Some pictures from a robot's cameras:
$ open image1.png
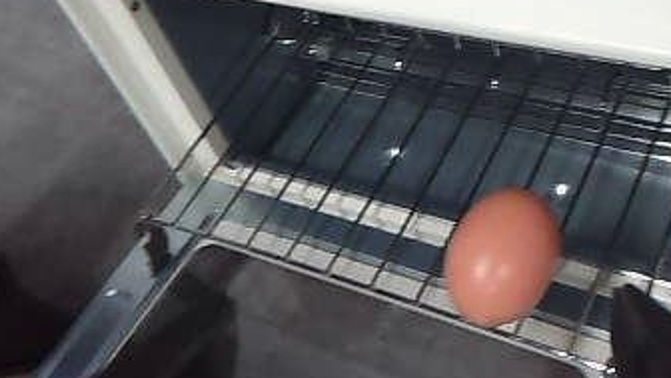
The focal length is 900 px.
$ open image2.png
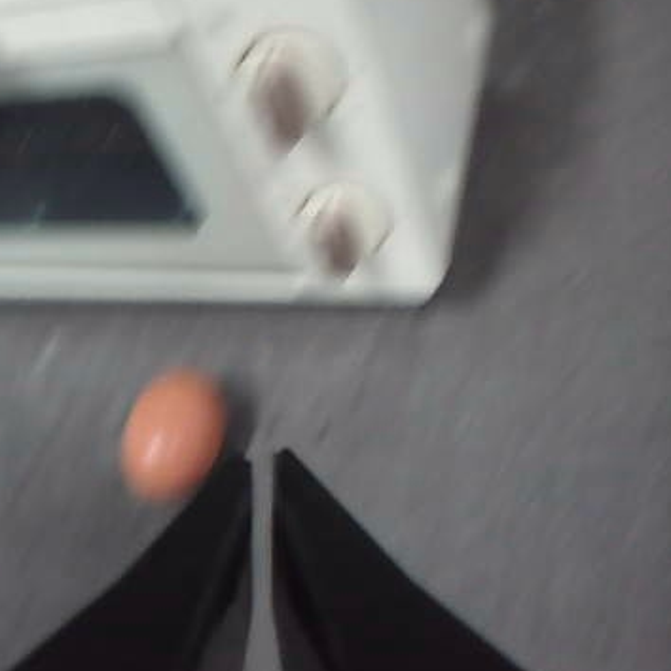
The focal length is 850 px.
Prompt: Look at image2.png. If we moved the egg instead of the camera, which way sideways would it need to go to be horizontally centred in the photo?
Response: right

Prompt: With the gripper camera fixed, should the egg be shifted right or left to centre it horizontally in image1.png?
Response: left

